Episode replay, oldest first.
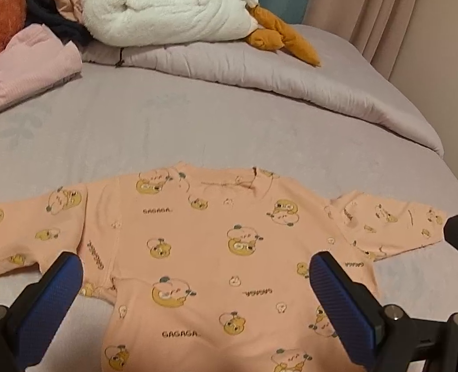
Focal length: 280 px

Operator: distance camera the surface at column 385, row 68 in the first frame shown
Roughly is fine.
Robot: 134 cm.
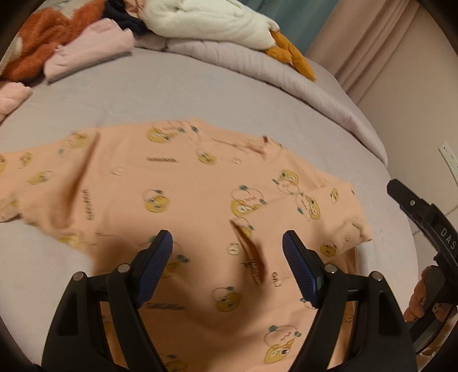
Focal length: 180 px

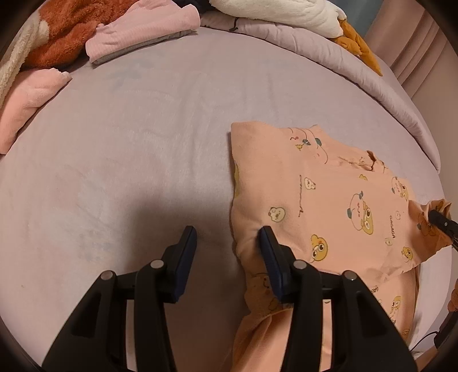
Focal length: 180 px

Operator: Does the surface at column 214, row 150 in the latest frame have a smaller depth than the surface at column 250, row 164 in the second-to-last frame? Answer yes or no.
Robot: Yes.
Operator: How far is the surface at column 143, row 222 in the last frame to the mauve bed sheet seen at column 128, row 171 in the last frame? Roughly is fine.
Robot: 4 cm.
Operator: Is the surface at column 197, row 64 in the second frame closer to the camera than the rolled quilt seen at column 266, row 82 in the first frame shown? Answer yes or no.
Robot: Yes.
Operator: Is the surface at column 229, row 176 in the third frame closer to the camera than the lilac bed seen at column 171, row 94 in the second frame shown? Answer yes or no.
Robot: Yes.
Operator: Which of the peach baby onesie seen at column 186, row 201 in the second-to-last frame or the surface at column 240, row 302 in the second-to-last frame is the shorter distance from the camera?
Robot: The surface at column 240, row 302 in the second-to-last frame.
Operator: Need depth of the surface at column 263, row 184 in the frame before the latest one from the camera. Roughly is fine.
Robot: 21 cm.
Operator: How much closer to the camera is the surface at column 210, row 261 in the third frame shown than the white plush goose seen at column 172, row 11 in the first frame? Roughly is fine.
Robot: 39 cm.
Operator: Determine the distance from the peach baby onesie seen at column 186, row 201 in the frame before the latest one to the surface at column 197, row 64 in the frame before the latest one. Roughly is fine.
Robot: 41 cm.
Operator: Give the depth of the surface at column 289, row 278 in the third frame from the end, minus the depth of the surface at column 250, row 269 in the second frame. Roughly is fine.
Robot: 14 cm.
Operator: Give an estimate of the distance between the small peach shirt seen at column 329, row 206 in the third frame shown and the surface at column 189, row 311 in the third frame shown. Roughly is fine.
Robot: 14 cm.
